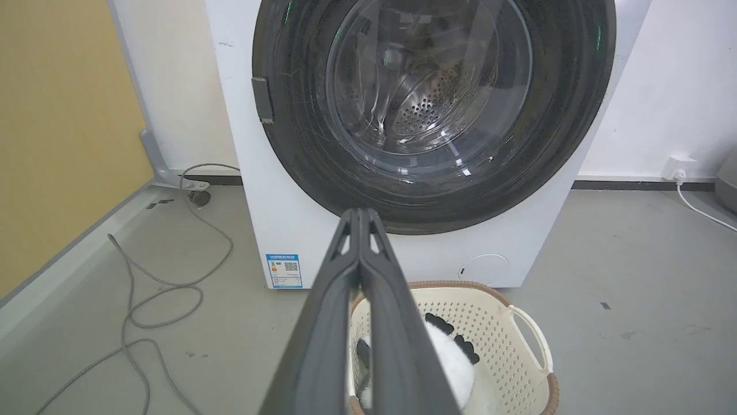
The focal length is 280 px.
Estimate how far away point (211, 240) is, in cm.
86.0
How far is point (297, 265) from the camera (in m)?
0.625
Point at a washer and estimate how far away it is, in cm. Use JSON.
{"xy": [418, 105], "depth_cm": 48.9}
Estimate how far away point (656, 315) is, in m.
0.651
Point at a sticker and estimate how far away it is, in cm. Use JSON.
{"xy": [282, 263], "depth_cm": 62.0}
